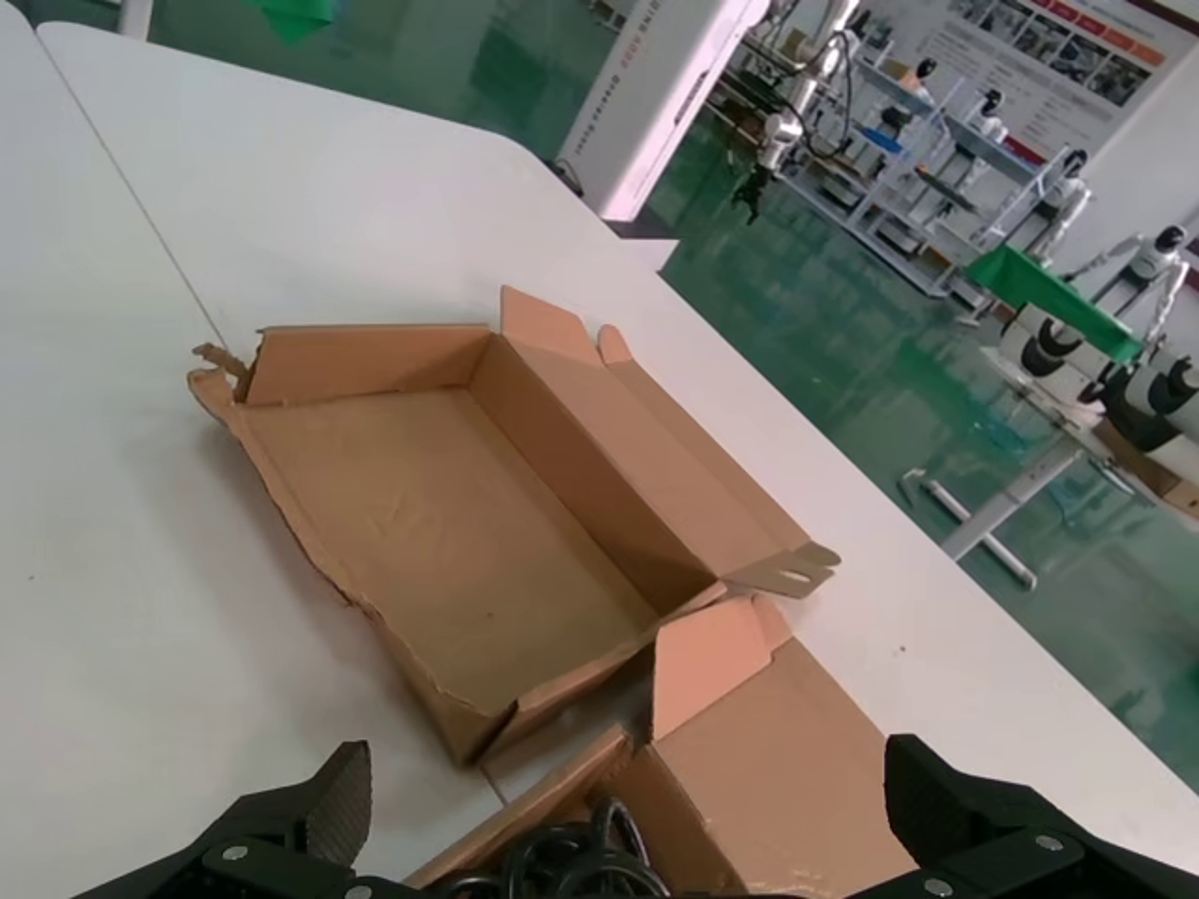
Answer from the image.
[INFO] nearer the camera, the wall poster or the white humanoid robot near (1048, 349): the white humanoid robot
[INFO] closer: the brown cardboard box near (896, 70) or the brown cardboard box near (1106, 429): the brown cardboard box near (1106, 429)
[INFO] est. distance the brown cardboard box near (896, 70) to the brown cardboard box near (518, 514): 475 centimetres
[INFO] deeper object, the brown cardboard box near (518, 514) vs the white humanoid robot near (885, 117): the white humanoid robot
